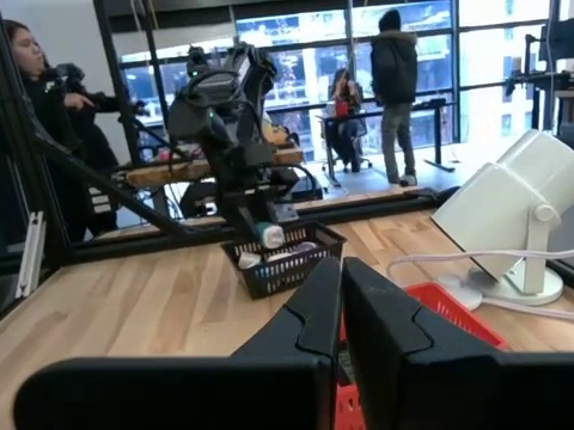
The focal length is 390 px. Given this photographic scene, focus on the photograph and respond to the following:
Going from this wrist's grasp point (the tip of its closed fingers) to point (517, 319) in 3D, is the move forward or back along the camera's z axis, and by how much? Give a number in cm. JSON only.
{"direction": "forward", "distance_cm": 28.8}

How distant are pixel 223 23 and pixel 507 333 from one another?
3878 millimetres

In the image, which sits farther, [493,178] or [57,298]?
[57,298]

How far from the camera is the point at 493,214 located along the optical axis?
400mm

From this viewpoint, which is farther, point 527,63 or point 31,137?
point 527,63

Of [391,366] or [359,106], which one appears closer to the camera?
[391,366]

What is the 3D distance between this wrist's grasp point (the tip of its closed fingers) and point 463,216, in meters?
0.360

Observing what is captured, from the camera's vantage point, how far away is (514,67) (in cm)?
378.0

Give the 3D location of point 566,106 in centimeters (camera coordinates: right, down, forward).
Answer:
(244.4, -94.8, 321.1)

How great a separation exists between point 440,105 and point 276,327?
4131 mm

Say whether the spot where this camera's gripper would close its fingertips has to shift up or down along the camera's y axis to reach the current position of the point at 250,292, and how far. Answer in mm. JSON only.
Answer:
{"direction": "down", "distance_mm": 84}

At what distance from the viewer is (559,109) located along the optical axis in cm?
328.3

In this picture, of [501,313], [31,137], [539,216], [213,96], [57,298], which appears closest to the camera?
[539,216]

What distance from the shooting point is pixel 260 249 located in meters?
0.595

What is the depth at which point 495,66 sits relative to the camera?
3.776 meters

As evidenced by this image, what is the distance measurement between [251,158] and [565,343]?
1.387 feet

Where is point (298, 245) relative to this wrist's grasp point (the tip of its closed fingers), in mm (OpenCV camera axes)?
(2, 30, 505)

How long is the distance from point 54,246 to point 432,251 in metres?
0.653

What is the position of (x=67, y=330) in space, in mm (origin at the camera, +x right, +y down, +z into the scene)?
(-278, 146, 509)

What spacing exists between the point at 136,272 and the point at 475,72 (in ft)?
13.498

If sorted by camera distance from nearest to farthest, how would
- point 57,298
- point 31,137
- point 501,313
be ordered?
point 501,313 < point 57,298 < point 31,137

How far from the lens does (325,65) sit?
379.5 centimetres

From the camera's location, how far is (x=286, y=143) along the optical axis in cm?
180.5

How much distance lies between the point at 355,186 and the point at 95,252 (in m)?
2.842

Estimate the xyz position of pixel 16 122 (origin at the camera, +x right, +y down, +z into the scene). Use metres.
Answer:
(-0.445, -0.153, 0.660)

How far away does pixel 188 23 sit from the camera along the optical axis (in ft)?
11.894

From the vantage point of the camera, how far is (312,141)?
3.927 m
